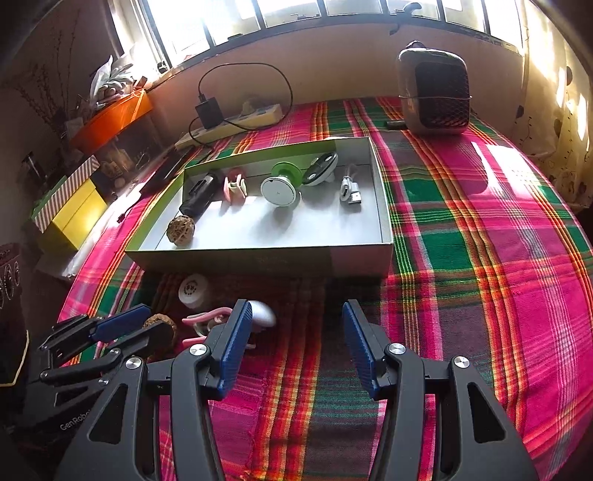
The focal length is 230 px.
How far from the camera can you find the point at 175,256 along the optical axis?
6.72 inches

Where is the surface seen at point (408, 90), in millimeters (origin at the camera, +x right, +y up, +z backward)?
(152, 211, -222)

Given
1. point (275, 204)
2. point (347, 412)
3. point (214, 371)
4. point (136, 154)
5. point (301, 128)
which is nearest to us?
point (214, 371)

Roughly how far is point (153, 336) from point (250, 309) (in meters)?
0.079

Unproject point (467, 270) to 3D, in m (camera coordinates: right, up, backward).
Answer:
(0.126, -0.016, -0.132)

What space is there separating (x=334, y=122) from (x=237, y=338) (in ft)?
1.237

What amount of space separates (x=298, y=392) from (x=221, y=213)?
194mm

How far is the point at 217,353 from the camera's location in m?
0.075

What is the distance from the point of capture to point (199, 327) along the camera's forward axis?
0.142 m

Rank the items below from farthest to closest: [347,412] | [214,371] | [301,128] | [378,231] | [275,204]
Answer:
[301,128] > [275,204] > [378,231] > [347,412] > [214,371]

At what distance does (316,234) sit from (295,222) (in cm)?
2.5

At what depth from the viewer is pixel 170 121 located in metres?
0.531

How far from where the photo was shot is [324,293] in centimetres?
15.2

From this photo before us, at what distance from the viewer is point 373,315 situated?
13.4cm

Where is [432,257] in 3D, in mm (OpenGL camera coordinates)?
(101, -7, -146)

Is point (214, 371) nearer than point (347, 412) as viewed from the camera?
Yes

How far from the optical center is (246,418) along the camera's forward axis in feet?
0.352

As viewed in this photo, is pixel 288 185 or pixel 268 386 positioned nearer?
pixel 268 386

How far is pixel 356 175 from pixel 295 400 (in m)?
0.210

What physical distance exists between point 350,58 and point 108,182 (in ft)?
2.326

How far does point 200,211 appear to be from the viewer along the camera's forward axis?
0.806 ft

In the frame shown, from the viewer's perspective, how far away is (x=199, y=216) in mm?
249

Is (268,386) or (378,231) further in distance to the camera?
(378,231)
